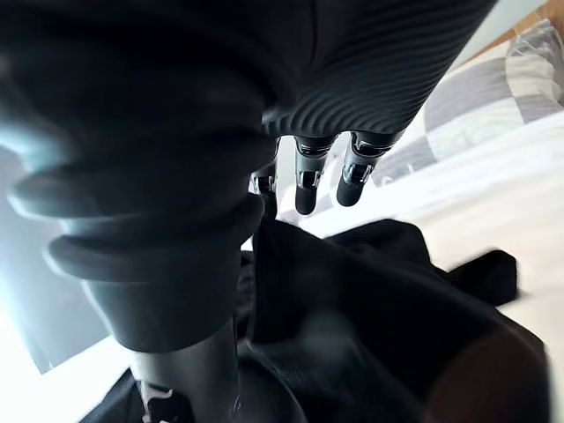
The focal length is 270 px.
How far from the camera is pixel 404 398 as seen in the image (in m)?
0.105

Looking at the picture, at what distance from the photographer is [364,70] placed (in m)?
0.063

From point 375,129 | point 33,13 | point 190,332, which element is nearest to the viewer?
point 33,13

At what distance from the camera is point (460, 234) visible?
138mm

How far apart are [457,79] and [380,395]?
620 mm

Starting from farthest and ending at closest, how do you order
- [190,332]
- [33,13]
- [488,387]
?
[488,387], [190,332], [33,13]

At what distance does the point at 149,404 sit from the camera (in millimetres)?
68

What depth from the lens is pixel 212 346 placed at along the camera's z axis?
2.84 inches

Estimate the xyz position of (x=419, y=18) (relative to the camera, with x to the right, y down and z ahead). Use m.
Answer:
(0.028, -0.041, 0.052)

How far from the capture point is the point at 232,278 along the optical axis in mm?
71

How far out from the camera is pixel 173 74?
0.042 metres

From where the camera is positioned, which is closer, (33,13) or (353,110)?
(33,13)

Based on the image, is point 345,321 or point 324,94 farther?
point 345,321

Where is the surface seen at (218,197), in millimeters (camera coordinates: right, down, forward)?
(-13, -5, 58)

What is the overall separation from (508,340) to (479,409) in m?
0.033

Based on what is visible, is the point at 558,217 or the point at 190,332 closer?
the point at 190,332

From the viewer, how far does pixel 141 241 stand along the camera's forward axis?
54 millimetres

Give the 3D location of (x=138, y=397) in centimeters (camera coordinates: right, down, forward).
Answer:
(-4.2, 5.4, 8.1)

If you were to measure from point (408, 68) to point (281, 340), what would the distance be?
10.8cm

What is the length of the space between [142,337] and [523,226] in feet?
0.522

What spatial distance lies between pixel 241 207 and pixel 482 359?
12.9cm

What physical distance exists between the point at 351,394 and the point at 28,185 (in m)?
0.122

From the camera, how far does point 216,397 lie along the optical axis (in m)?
0.076
